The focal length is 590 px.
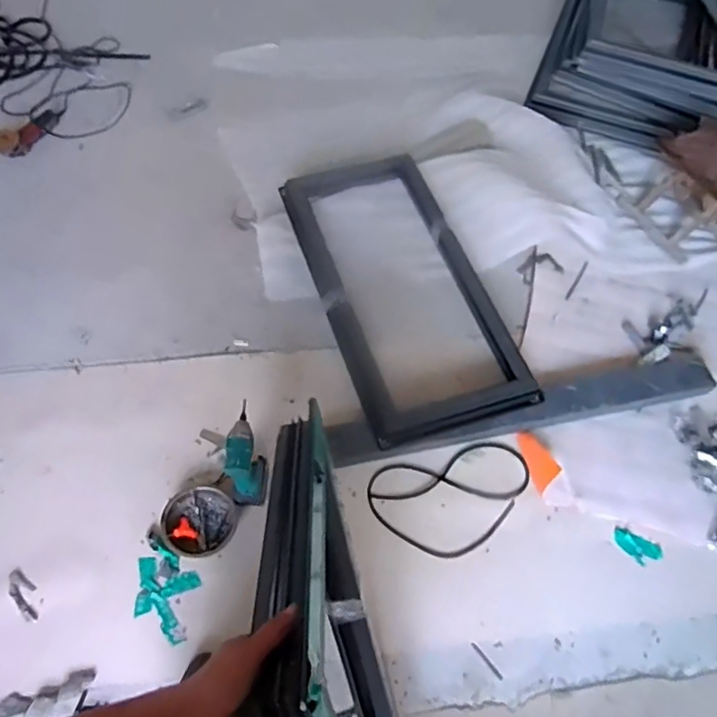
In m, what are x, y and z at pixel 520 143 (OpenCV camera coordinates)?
(0.641, -0.855, 2.406)

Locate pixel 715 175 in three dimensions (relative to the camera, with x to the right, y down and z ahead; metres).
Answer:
(1.098, -0.565, 1.903)

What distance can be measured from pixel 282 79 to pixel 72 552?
2.09 metres

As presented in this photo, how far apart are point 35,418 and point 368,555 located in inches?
38.08

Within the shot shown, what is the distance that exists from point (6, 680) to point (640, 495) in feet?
5.36

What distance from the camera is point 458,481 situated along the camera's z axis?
1602mm

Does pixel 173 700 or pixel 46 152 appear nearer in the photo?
pixel 173 700

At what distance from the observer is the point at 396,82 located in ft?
8.62

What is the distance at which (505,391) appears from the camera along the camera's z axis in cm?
165.6

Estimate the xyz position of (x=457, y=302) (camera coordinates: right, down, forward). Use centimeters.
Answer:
(30.2, -17.2, 183.7)

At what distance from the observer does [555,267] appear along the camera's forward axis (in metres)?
2.06

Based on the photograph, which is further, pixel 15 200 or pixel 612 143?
pixel 612 143

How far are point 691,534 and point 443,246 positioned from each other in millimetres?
1080

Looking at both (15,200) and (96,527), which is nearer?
(96,527)

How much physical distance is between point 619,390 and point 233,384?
1.13 m

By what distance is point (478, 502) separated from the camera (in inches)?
62.21

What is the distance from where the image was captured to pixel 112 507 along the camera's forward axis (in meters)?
1.45

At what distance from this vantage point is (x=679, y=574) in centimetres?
155.6

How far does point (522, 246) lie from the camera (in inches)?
80.81

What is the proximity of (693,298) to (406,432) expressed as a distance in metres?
1.17

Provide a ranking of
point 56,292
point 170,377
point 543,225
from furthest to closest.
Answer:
point 543,225
point 56,292
point 170,377

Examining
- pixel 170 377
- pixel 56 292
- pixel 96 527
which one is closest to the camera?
pixel 96 527

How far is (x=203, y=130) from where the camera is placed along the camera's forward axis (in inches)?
91.45
